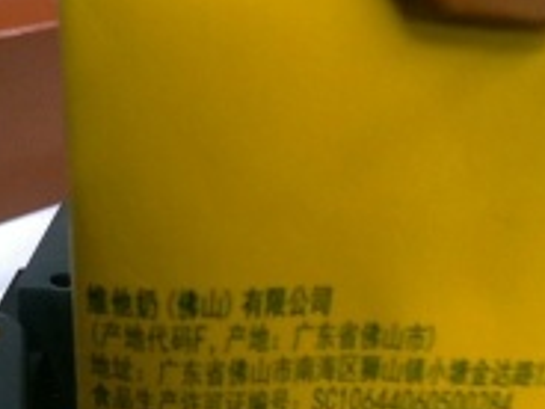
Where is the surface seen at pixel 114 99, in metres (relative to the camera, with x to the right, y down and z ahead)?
(-0.011, -0.007, 0.043)

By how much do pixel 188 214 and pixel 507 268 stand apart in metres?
0.024

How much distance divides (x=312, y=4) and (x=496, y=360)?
3.2 cm

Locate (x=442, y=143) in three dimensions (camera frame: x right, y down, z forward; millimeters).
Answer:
(11, -4, 45)

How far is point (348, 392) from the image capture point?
0.171 ft

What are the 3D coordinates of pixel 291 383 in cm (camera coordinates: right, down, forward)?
(0.1, 1.4, 5.1)

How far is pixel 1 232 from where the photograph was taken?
159mm

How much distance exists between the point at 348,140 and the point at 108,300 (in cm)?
2.1

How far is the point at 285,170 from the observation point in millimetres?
45

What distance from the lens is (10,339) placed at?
7.2cm

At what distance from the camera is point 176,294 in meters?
0.047

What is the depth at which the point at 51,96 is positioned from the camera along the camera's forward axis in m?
0.148

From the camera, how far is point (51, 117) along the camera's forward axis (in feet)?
0.497

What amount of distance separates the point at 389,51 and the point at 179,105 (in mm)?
14

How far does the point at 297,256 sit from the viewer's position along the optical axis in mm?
47

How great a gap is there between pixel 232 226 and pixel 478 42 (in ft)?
0.066

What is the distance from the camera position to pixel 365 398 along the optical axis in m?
0.053
